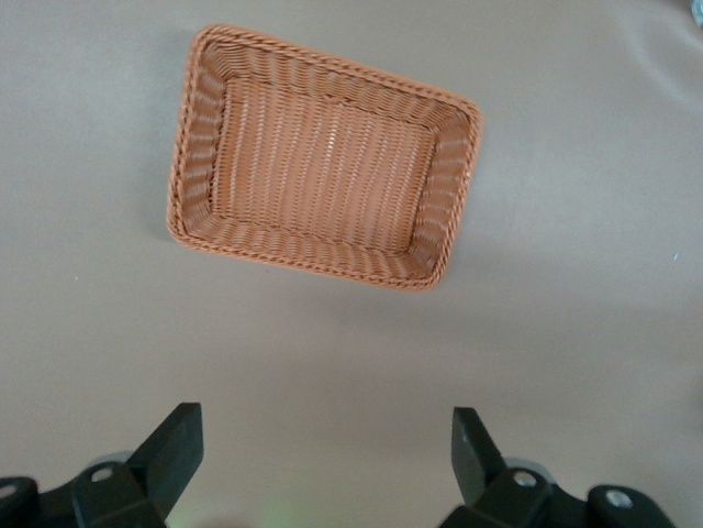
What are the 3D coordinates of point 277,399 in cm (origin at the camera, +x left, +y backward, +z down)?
(11.3, -62.2, 19.1)

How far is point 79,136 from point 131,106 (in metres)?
0.070

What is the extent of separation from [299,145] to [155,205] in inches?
7.64

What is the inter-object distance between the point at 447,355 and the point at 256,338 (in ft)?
0.946

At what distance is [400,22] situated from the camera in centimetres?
52.9

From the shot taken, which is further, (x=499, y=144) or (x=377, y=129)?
(x=499, y=144)

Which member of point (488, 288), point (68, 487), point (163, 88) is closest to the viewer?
point (68, 487)

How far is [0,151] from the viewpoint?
48.5cm

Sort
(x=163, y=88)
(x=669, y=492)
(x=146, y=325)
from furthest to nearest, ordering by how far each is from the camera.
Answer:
(x=669, y=492), (x=146, y=325), (x=163, y=88)

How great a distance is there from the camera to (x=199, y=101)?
0.468 meters

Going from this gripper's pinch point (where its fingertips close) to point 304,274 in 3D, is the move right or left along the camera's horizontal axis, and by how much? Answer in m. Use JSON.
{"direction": "left", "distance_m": 0.058}

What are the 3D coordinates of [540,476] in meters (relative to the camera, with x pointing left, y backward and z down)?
(-0.046, -0.105, 0.052)

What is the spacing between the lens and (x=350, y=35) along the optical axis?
52.2 cm

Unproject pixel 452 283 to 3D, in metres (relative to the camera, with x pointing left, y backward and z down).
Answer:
(-0.142, -0.626, 0.021)

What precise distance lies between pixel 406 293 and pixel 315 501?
36.6cm

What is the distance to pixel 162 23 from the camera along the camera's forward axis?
483mm

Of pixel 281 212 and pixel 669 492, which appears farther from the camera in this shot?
pixel 669 492

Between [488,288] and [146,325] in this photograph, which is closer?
[146,325]

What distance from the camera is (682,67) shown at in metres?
0.610

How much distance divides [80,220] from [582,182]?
2.245 feet

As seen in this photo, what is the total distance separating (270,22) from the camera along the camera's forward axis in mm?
503

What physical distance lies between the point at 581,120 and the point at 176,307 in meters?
0.620

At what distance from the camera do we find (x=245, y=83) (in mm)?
508

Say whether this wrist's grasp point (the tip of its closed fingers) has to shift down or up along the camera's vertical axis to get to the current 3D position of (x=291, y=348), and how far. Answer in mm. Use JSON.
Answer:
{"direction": "down", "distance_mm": 51}

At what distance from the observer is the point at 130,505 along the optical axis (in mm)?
87

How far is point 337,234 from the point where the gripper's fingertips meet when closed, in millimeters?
424

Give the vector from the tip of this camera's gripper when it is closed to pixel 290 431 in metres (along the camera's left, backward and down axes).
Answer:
(0.086, -0.473, 0.182)
